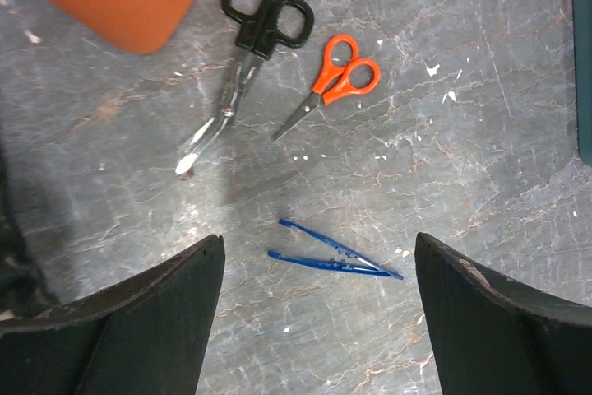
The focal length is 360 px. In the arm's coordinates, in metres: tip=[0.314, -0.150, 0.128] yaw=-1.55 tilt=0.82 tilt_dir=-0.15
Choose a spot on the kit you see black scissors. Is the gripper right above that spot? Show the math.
Kit you see black scissors: at (260, 34)
Where the gripper would land: (291, 211)
Error right in the picture ≈ -0.021 m
Error up in the picture ≈ 0.121 m
Picture right, in the arm's axes = (cos(yaw), sin(yaw)) = (cos(-1.55), sin(-1.55)) = (0.021, -1.000)
Picture up, in the arm's axes = (-sin(yaw), cos(yaw)) = (1.000, 0.021)
Move = error right * picture right + error up * picture up = -0.021 * (0.021, -1.000) + 0.121 * (1.000, 0.021) = (0.121, 0.024) m
Goal = tip + move = (0.314, -0.150) + (0.121, 0.024) = (0.435, -0.126) m
Distance to move = sqrt(0.121^2 + 0.024^2) = 0.123 m
Lined up (within 0.02 m)? 0.123 >= 0.02, so no
